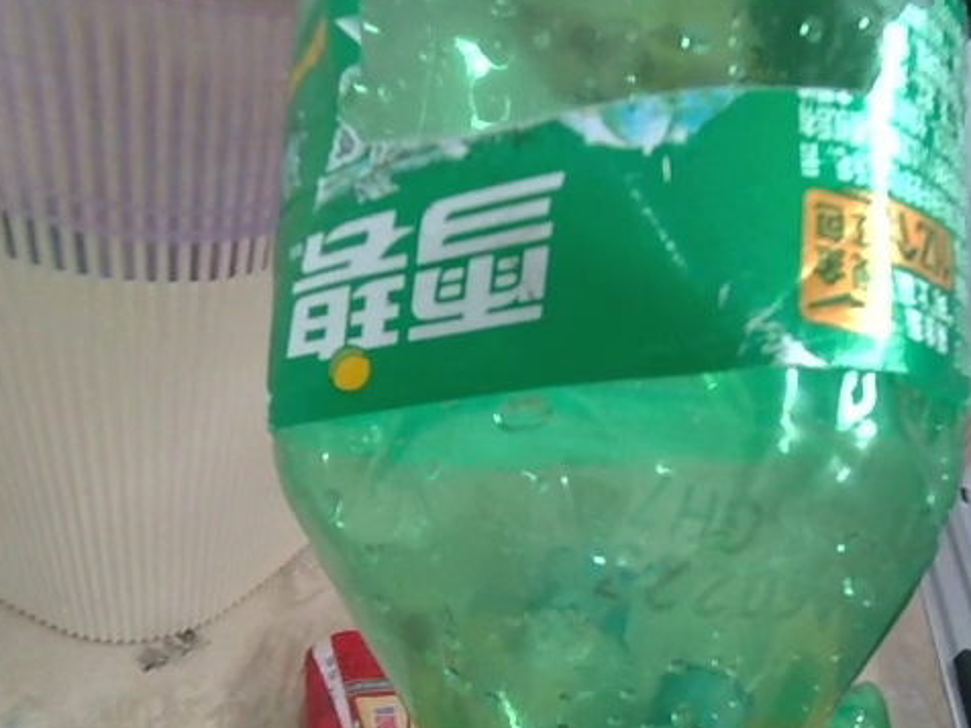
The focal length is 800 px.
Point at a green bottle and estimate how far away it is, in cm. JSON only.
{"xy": [621, 388], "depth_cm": 5.4}
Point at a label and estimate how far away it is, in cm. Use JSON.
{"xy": [702, 229], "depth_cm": 5.4}
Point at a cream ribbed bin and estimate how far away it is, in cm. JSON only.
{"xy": [119, 113], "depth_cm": 19.0}
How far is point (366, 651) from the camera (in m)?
0.327
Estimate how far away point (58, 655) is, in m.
0.341
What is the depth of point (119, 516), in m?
0.291
